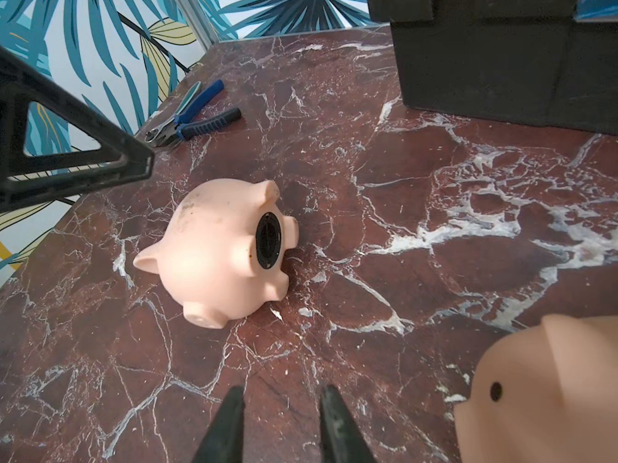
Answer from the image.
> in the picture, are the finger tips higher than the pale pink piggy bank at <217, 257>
no
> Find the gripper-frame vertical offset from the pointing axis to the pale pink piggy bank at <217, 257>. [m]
down by 0.033 m
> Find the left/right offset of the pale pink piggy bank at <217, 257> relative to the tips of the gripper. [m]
left by 0.046 m
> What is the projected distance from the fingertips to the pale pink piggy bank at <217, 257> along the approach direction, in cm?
12.8 cm
